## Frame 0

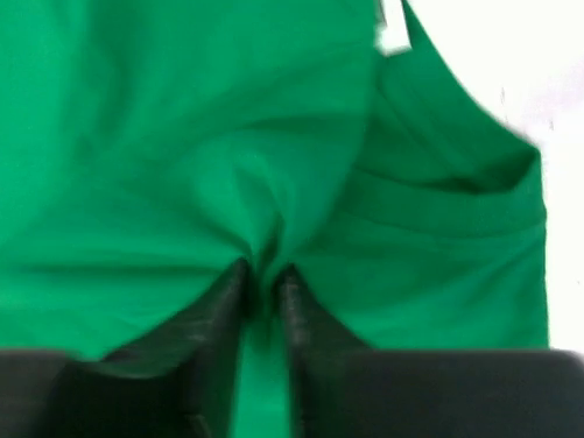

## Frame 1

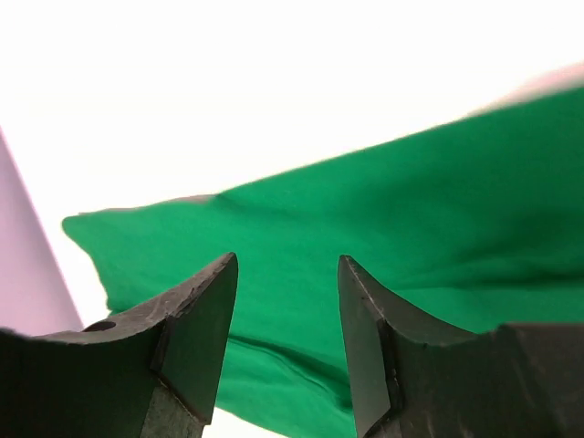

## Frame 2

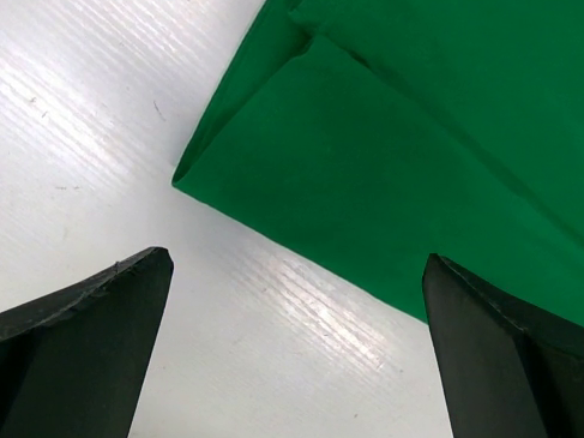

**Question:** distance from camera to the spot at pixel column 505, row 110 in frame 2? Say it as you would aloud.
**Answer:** twenty-four centimetres

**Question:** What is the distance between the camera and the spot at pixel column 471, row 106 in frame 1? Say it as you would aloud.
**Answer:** fourteen centimetres

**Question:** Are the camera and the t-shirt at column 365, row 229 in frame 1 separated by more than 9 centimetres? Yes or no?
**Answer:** yes

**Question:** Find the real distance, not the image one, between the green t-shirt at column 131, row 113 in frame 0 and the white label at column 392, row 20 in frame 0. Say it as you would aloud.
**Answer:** twelve centimetres

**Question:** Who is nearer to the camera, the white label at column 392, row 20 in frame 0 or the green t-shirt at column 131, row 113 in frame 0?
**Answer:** the white label

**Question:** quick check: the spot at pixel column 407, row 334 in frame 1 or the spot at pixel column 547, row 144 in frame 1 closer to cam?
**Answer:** the spot at pixel column 407, row 334 in frame 1

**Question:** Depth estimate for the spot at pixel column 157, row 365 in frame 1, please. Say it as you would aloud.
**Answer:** seven centimetres

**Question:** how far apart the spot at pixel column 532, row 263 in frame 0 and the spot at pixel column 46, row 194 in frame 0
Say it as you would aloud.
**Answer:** twenty-four centimetres

